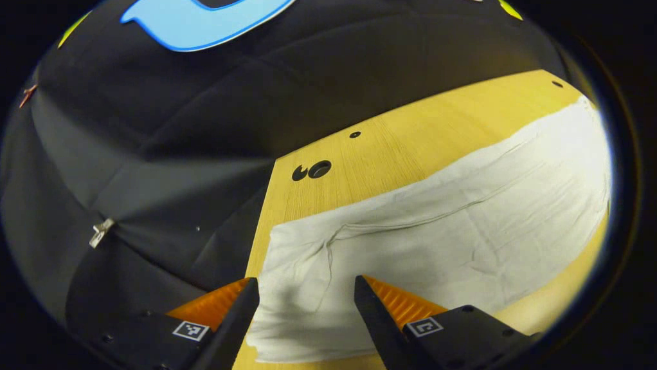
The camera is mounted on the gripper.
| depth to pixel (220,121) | 379 mm |
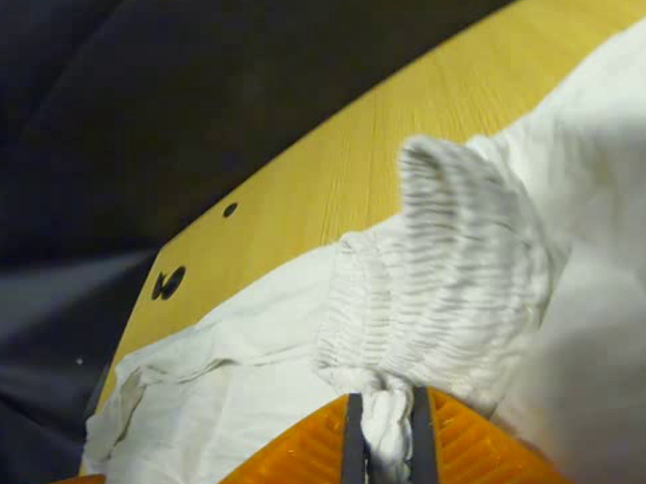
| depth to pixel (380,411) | 124 mm |
